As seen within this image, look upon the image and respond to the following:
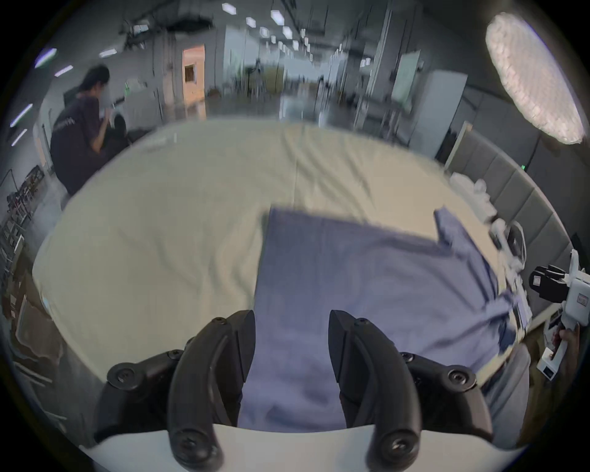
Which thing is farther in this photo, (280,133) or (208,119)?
(208,119)

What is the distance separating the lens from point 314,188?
1.306 ft

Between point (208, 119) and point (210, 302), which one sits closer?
point (210, 302)

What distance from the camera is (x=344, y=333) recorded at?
0.078 m

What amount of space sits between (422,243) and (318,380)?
355mm

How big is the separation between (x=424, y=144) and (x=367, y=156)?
2.904m

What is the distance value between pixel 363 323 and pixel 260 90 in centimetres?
645.5

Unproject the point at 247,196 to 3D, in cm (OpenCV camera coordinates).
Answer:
(-9.9, -8.4, 35.0)

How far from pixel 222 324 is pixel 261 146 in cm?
57.6

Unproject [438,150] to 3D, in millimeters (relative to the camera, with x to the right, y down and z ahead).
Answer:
(2244, -1362, 1900)

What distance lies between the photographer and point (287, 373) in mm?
162

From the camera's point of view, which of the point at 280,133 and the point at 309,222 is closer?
the point at 309,222

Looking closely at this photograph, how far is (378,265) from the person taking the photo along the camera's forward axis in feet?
0.924

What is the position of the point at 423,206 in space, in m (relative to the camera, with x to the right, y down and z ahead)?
(0.402, -0.097, 0.446)

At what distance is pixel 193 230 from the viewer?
278 millimetres

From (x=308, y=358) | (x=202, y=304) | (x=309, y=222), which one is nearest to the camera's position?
(x=308, y=358)

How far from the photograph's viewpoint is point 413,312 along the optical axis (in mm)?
228

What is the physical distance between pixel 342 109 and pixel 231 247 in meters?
6.065

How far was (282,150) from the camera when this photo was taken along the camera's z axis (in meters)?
0.522

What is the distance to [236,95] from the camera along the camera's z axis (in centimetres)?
454.6

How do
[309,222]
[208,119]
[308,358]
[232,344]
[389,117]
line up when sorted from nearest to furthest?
[232,344], [308,358], [309,222], [208,119], [389,117]

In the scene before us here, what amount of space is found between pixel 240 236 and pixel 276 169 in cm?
23.6

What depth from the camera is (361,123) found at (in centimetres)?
304.8
